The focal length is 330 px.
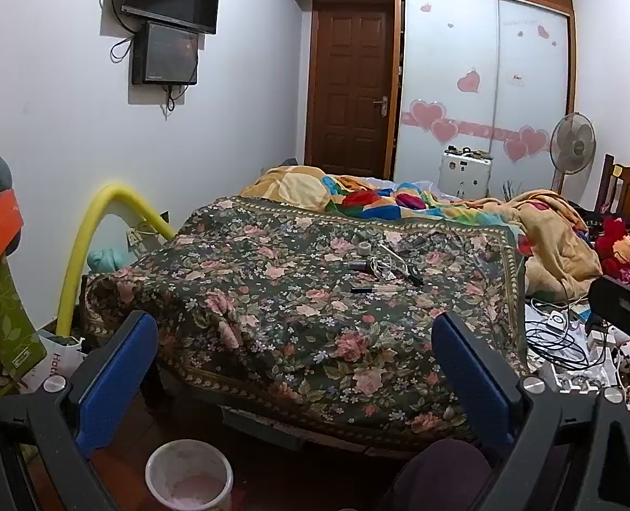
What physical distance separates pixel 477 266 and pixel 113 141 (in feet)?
4.610

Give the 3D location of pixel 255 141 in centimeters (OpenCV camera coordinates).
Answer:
(-45.6, -87.6, 240.0)

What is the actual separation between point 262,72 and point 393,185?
4.756ft

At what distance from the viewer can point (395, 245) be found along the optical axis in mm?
917

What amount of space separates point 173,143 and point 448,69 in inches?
79.54

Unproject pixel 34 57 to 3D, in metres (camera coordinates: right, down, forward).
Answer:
(-0.926, -0.628, 0.632)

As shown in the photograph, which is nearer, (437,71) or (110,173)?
(110,173)

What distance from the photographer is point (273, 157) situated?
2.792m

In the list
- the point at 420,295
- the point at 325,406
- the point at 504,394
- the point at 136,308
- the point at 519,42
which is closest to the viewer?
the point at 504,394

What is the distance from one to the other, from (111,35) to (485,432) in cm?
151.1

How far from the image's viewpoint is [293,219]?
1.001 metres

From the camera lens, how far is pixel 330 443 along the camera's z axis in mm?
577

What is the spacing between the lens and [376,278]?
2.564 ft

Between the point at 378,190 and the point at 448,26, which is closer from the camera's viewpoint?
the point at 378,190

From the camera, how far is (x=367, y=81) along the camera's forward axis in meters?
2.806

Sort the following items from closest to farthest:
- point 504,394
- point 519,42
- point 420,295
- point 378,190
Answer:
1. point 504,394
2. point 420,295
3. point 378,190
4. point 519,42

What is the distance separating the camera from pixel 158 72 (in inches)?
45.58

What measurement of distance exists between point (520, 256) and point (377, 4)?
2921 millimetres

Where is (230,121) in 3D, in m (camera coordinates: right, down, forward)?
(-0.552, -0.878, 1.991)

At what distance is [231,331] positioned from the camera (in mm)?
588

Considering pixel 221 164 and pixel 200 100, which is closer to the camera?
pixel 200 100

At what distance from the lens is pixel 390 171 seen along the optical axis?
2.527 meters

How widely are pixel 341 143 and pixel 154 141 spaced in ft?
6.984
